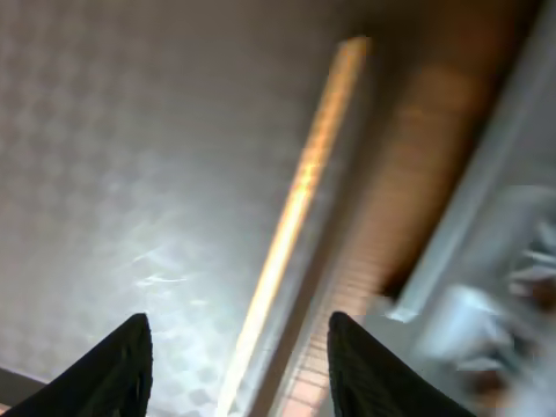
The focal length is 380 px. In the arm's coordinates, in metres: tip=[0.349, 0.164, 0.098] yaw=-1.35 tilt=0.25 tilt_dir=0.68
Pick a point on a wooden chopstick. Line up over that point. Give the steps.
Wooden chopstick: at (300, 209)
Going straight down, the gripper lands at: (256, 232)
Gap right in the image: about 0.022 m
Gap up in the image: about 0.013 m
Image right, in the arm's axes = (cos(yaw), sin(yaw)) = (cos(-1.35), sin(-1.35)) = (0.219, -0.976)
Image up, in the arm's axes = (-sin(yaw), cos(yaw)) = (0.976, 0.219)
Move = gap right * image right + gap up * image up = 0.022 * (0.219, -0.976) + 0.013 * (0.976, 0.219) = (0.018, -0.019) m
New position = tip + move = (0.349, 0.164) + (0.018, -0.019) = (0.367, 0.145) m
Distance to move = sqrt(0.018^2 + (-0.019)^2) = 0.026 m
Already lined up (within 0.02 m)? 0.026 >= 0.02, so no
